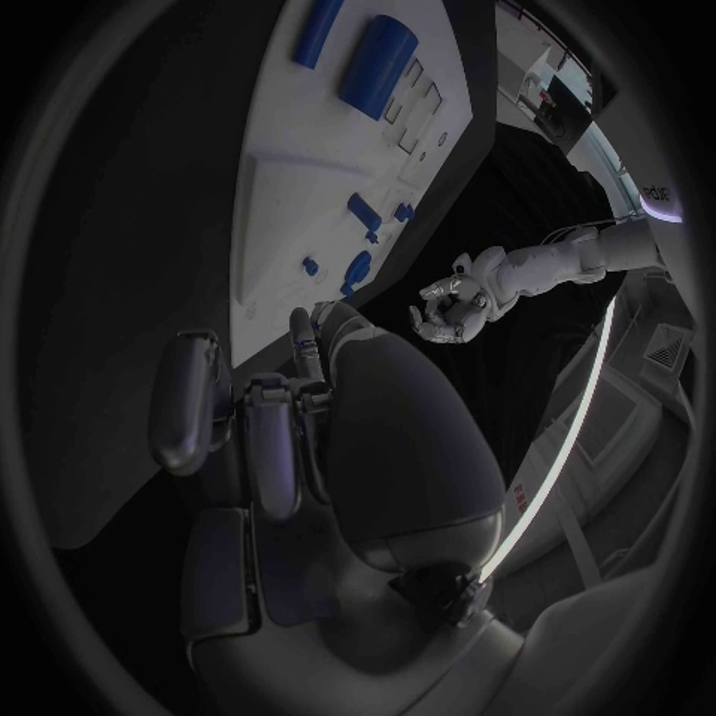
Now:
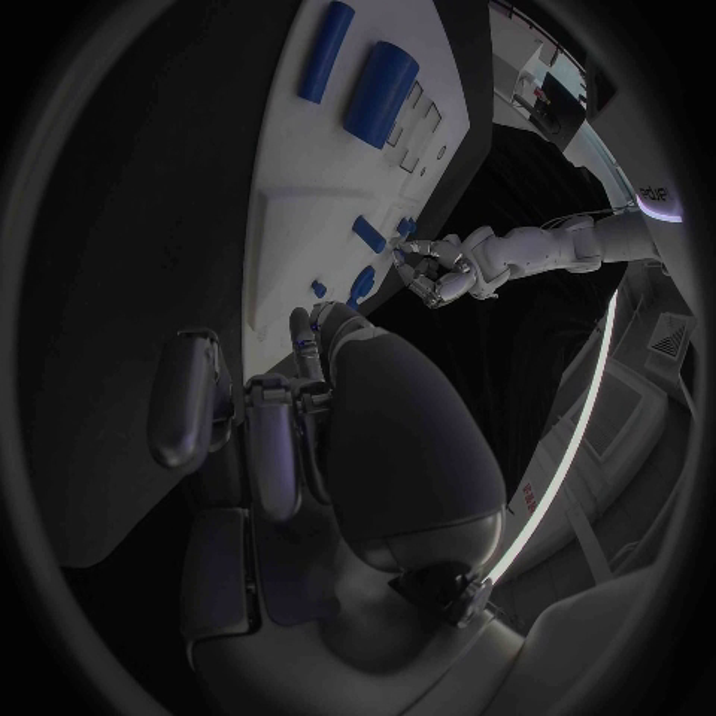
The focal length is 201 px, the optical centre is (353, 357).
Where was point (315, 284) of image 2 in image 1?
[307, 260]
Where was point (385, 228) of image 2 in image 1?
[383, 211]
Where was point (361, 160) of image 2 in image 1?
[358, 135]
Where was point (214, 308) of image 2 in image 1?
[200, 278]
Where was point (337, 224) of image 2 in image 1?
[332, 199]
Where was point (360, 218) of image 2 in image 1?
[355, 195]
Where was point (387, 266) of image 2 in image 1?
[384, 254]
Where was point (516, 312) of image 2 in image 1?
[514, 311]
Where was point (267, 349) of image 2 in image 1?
[257, 329]
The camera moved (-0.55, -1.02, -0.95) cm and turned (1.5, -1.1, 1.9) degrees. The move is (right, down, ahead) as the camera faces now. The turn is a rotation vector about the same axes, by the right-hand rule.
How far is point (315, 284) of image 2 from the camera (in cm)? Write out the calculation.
Same point in image 1: (307, 260)
Lens distortion: too large to triangulate
Depth ≈ 20.7 cm
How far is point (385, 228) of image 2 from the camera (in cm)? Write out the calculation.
Same point in image 1: (383, 211)
Lens distortion: too large to triangulate
Depth ≈ 29.4 cm
